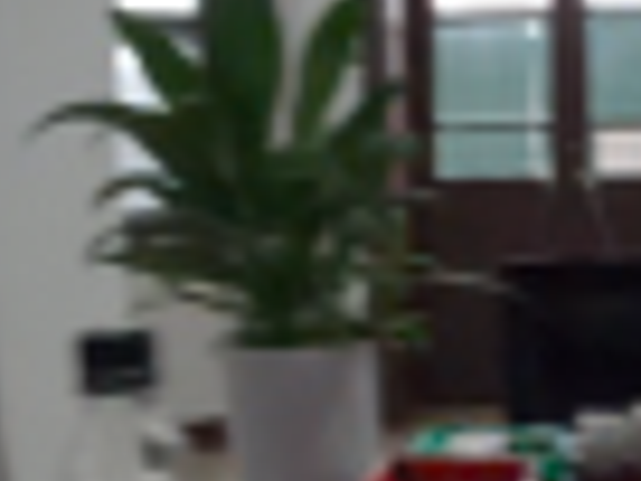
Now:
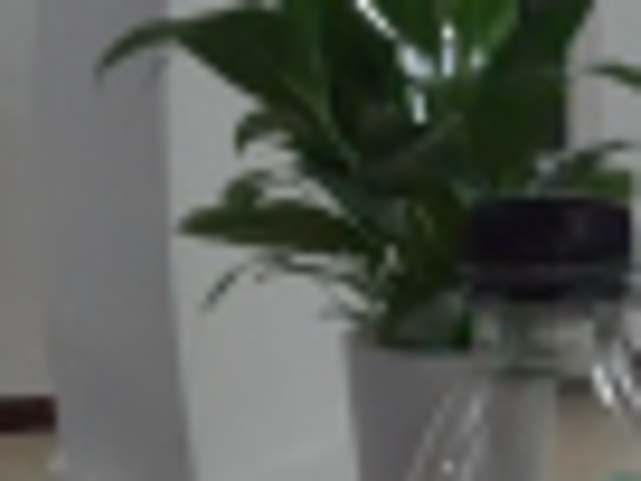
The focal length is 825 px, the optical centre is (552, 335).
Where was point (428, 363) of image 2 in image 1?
[307, 353]
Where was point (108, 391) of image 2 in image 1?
out of view
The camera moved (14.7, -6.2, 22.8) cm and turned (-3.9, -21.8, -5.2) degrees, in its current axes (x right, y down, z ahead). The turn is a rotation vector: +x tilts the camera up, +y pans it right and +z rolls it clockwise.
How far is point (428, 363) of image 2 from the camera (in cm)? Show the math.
Same point in image 1: (307, 353)
Lens distortion: too large to triangulate
Estimated depth: about 56.4 cm
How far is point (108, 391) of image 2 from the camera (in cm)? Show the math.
Same point in image 1: out of view, so can't triangulate
Estimated depth: about 132.2 cm
